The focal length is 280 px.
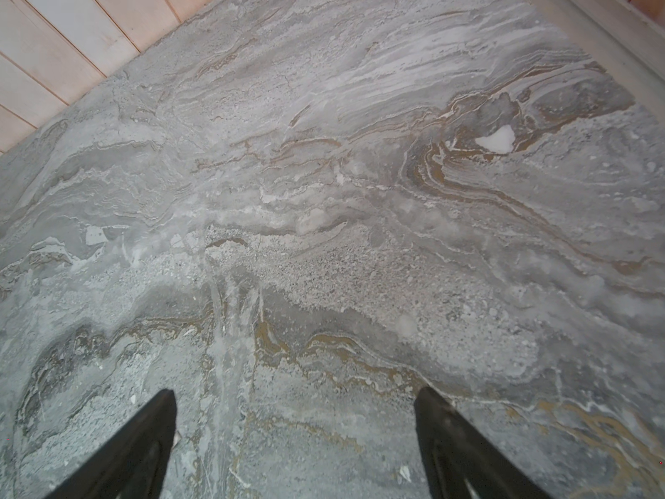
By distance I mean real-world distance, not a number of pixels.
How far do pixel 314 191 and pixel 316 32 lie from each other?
154 mm

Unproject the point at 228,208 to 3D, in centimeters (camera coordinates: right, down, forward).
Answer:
(-9.0, -3.3, 23.0)

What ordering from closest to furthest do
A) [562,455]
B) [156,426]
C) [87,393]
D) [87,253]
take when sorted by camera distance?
[156,426]
[562,455]
[87,393]
[87,253]

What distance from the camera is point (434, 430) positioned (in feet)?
0.275

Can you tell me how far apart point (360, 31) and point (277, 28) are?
0.090 m

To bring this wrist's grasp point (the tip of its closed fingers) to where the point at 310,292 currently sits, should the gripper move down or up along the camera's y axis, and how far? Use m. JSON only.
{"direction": "up", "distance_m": 0.022}

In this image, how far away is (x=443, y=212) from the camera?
0.189 metres

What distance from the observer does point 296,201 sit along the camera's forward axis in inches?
8.51

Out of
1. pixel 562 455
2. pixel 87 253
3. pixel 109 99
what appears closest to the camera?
pixel 562 455

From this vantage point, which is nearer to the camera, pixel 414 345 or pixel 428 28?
pixel 414 345

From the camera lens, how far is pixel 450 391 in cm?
16.2

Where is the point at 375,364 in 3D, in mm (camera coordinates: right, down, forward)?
(24, 65, 173)

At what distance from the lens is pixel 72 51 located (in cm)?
32.4

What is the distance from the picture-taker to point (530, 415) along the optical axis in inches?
6.00

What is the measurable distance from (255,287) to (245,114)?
156mm

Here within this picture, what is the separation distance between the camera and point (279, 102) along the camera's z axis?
9.71 inches

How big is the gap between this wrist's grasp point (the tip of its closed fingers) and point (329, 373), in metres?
0.086

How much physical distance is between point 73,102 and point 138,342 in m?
0.390

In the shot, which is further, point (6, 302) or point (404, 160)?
point (6, 302)

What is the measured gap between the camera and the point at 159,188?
0.838ft

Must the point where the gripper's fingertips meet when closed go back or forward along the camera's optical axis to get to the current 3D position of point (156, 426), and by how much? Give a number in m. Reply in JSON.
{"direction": "back", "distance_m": 0.022}

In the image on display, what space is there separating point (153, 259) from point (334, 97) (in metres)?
0.207

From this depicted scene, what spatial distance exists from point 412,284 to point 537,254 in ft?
0.219

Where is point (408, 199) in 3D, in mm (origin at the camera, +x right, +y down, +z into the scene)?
(50, -31, 196)

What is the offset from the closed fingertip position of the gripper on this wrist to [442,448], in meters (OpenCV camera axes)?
(0.037, 0.001, -0.013)

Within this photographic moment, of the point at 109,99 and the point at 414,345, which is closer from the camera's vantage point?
the point at 414,345

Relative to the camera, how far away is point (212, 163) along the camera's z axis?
0.812ft
